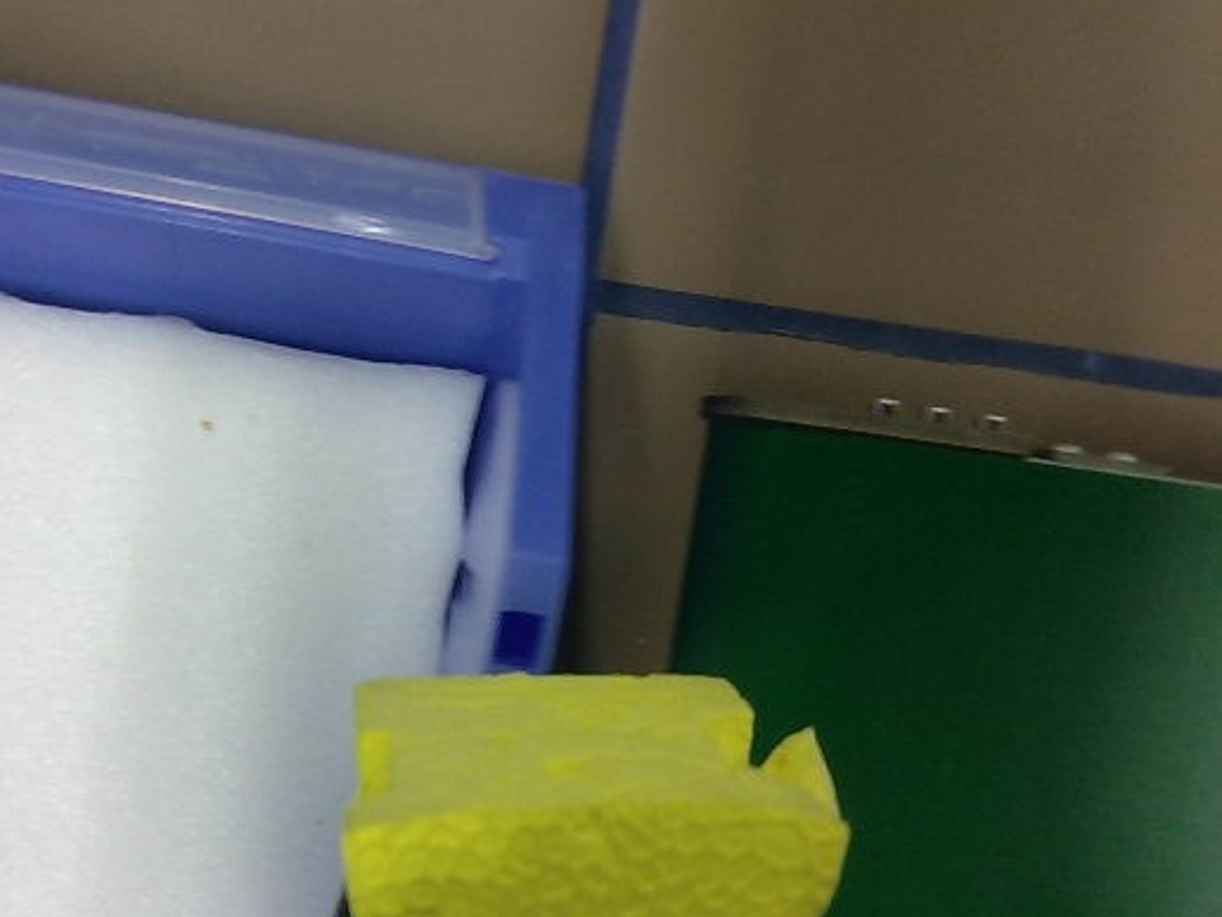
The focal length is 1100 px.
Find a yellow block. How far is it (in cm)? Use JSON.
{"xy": [590, 882], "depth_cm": 12.3}
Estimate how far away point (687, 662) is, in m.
0.283
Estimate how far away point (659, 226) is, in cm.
34.2
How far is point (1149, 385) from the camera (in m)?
0.353
